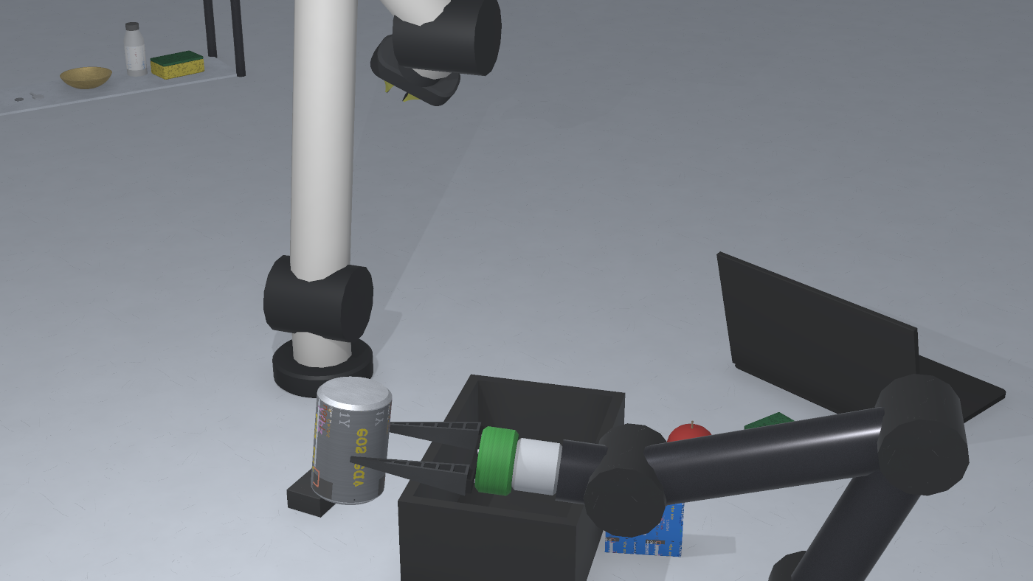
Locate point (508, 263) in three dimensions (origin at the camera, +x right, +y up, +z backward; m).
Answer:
(-0.014, 0.046, -2.473)

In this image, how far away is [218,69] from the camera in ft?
11.403

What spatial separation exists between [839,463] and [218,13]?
9.809ft

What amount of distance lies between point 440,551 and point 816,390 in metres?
0.658

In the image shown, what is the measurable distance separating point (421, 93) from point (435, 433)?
2.531 feet

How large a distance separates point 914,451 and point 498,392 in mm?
668

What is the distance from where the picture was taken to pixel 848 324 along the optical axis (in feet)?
6.219

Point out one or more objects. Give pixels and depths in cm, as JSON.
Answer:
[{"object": "laptop", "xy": [827, 343], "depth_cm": 194.9}]

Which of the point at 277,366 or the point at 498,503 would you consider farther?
the point at 277,366

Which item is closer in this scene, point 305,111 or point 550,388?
point 550,388

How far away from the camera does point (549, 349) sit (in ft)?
7.180

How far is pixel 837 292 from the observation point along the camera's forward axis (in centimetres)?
237.3

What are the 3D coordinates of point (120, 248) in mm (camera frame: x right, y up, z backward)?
(-684, 72, -2527)

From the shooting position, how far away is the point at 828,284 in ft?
7.868

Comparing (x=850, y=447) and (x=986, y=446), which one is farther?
(x=986, y=446)

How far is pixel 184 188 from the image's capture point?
278.7 cm

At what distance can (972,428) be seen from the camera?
6.502 feet

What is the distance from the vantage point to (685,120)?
3157 millimetres
